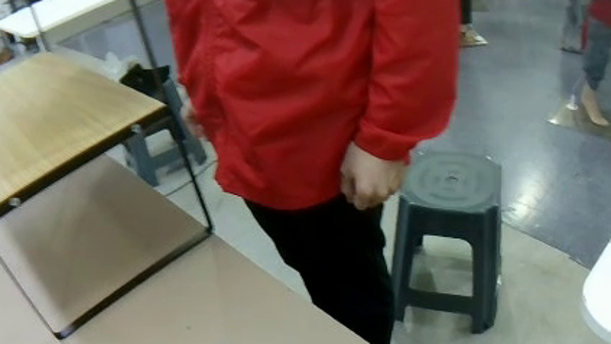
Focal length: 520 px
Sanity check: how long is the dark stool seen at (451,194) really?
A) 0.23 m
B) 0.45 m
B
Camera distance of the dark stool seen at (451,194)?
A) 0.84 m
B) 1.27 m
C) 2.91 m
D) 1.92 m
B
how wide would u say the dark stool seen at (451,194) is
A) 0.13 m
B) 0.28 m
B
